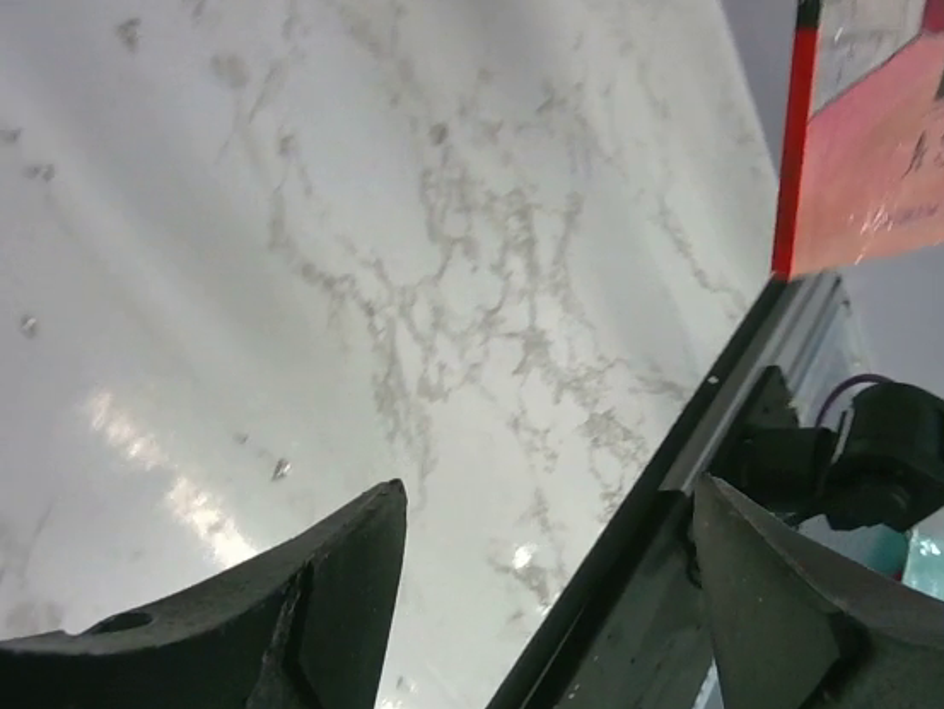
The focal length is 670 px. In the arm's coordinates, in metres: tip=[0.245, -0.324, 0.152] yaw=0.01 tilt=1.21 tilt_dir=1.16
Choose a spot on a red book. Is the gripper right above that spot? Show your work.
Red book: at (939, 111)
Spot straight below the gripper: (273, 503)
Offset right in the image ≈ 0.042 m
Offset up in the image ≈ 0.080 m
Image right, in the arm's axes = (cos(yaw), sin(yaw)) = (cos(0.01), sin(0.01)) = (1.000, 0.010)
Image up, in the arm's axes = (-sin(yaw), cos(yaw)) = (-0.010, 1.000)
Move = offset right × image right + offset up × image up = 0.042 × (1.000, 0.010) + 0.080 × (-0.010, 1.000) = (0.041, 0.080) m
Goal = tip + move = (0.245, -0.324) + (0.041, 0.080) = (0.286, -0.244) m
Distance to move = √(0.041² + 0.080²) = 0.090 m
Lined up (within 0.02 m)? 0.090 ≥ 0.02, so no
